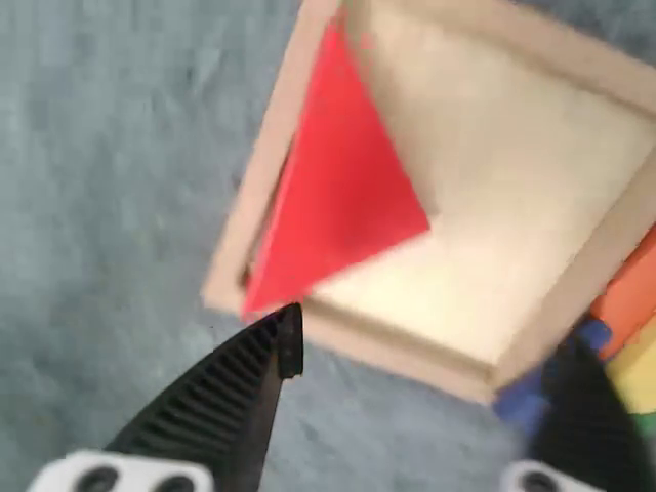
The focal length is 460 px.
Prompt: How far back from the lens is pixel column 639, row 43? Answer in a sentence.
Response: Measured from the camera, pixel column 639, row 43 is 13.0 centimetres away.

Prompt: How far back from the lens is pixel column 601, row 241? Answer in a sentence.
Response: Measured from the camera, pixel column 601, row 241 is 14.7 centimetres away.

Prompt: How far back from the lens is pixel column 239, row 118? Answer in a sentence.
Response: Measured from the camera, pixel column 239, row 118 is 14.1 centimetres away.

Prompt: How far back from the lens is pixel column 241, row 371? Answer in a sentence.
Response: Measured from the camera, pixel column 241, row 371 is 9.9 centimetres away.

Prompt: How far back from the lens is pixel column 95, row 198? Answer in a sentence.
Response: Measured from the camera, pixel column 95, row 198 is 15.3 centimetres away.

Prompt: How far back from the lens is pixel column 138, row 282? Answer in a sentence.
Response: Measured from the camera, pixel column 138, row 282 is 16.5 centimetres away.

